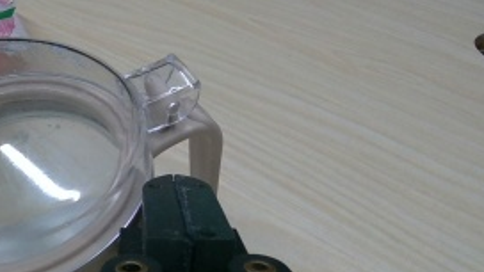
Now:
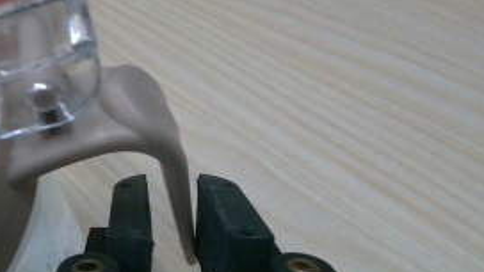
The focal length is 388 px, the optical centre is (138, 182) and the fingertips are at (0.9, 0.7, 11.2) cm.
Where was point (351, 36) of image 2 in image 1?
[261, 82]
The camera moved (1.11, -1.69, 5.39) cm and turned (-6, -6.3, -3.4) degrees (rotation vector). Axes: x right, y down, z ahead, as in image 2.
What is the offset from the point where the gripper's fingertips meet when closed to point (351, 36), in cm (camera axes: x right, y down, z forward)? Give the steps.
In image 1: (261, 82)
Lens distortion: small
Without the rotation = (261, 82) rotated by (6, 6.3, 3.4) degrees = (323, 41)
Shift in x = 323 - 351 = -28 px
Pixels from centre = 323 - 138 = 185 px
Depth = (focal length * move right - pixels from centre * move ahead) / shift = (388 * 1.11 - 185 * 5.39) / (-28) = (430.68 - 997.15) / (-28) = -566.47 / (-28) = 20.2 cm
Right of the camera = (x - centre x) * depth / focal length = (351 - 138) * 20.2 / 388 = 11.1 cm
Down from the camera = (y - centre y) * depth / focal length = (36 - 182) * 20.2 / 388 = -7.6 cm
Offset = (right, down, depth) - fingertips = (11.1, -7.6, 20.2) - (0.9, 0.7, 11.2) = (10.2, -8.3, 9.0) cm
Is that point where the fingertips would close? no
